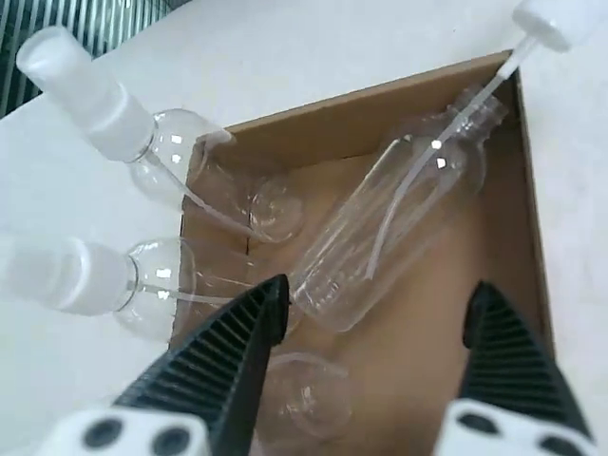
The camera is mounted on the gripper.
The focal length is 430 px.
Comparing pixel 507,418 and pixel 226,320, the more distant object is pixel 226,320.
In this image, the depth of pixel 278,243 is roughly 9.7 inches.
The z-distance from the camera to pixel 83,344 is 12.3 inches.
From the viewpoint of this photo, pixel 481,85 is 6.7 inches away.
